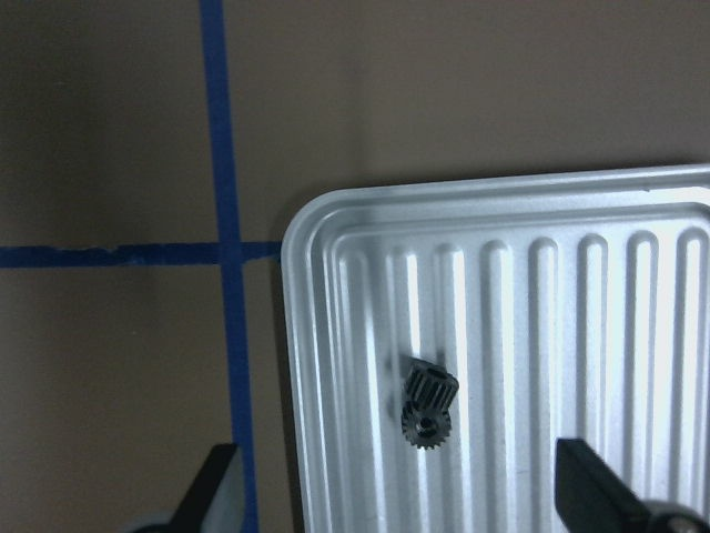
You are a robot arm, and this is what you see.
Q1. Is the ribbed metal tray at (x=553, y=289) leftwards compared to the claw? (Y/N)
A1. N

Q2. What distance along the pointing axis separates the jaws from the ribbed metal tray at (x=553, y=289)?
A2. Around 0.064 meters

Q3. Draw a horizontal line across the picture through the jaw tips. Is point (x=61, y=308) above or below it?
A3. Above

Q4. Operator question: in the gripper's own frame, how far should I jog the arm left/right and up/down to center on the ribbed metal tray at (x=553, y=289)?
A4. 0.071 meters to the right and 0.041 meters up

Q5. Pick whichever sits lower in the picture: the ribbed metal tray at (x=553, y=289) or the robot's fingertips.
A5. The robot's fingertips

